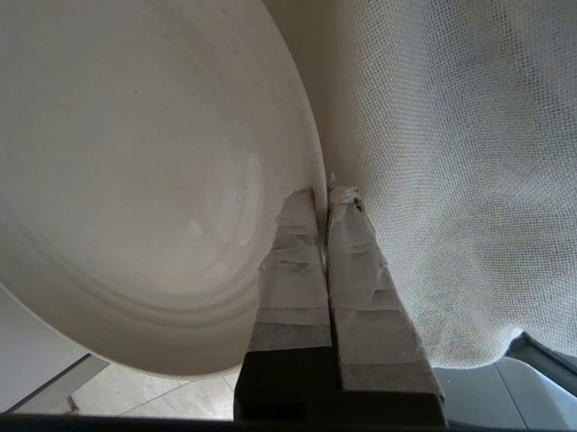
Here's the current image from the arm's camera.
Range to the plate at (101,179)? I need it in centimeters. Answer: 19.8 cm
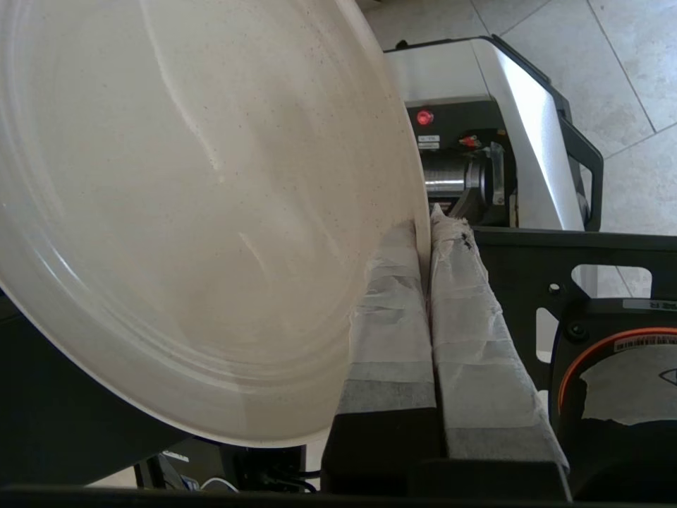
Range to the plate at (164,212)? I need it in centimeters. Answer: 20.8 cm
